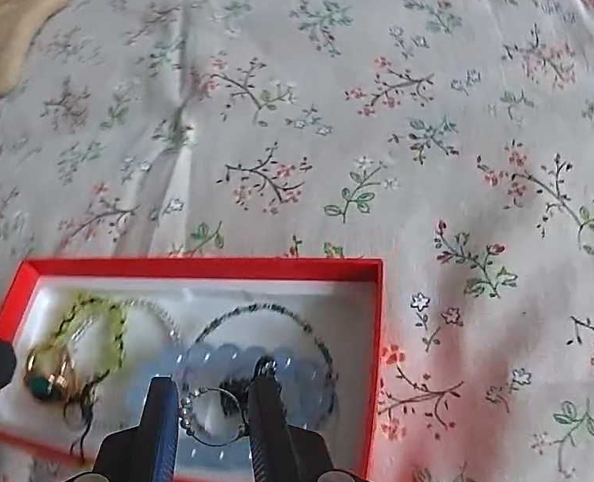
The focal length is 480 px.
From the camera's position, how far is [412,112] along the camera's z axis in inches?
11.68

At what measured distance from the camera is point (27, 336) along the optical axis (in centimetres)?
21.3

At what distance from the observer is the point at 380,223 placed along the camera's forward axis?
260 millimetres

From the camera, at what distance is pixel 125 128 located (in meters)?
0.360

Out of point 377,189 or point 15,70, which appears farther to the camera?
point 15,70

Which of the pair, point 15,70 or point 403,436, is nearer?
point 403,436

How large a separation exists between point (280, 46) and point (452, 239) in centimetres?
19.3

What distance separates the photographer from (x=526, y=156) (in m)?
0.257

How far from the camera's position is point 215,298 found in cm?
20.9

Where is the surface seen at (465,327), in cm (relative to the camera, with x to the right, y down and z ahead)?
(8.1, 4.0, 21.8)

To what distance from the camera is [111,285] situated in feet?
0.719

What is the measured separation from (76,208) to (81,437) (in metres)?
0.185

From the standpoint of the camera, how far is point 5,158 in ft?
1.285

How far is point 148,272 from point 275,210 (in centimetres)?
9.0

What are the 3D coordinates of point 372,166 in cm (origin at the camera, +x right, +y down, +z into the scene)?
(4.4, -4.4, 27.9)

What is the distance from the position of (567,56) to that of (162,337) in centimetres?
31.9

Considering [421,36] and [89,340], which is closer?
[89,340]

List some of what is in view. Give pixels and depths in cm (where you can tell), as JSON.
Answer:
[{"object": "silver ring", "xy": [219, 417]}, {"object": "yellow-green bead bracelet", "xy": [105, 325]}, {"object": "pale blue bead bracelet", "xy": [231, 360]}, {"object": "red jewelry box", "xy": [199, 268], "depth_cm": 20.6}]
